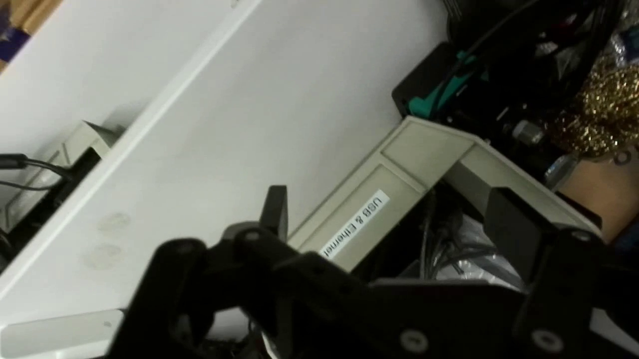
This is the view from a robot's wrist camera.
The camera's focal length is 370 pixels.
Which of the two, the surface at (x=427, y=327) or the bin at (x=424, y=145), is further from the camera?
The bin at (x=424, y=145).
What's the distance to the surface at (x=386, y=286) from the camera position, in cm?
~9.3 centimeters.
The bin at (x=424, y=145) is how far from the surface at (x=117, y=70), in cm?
~45.2 centimeters.
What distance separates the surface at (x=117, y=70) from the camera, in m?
~0.509 meters.
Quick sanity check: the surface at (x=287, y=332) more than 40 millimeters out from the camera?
Yes.
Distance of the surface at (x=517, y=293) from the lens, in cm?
~9.2 centimeters.
